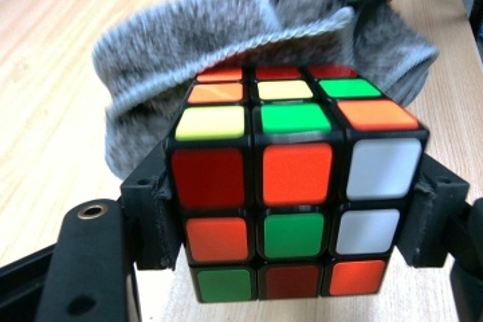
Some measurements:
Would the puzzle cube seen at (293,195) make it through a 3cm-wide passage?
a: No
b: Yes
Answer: a
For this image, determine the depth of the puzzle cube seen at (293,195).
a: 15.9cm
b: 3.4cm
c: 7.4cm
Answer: c
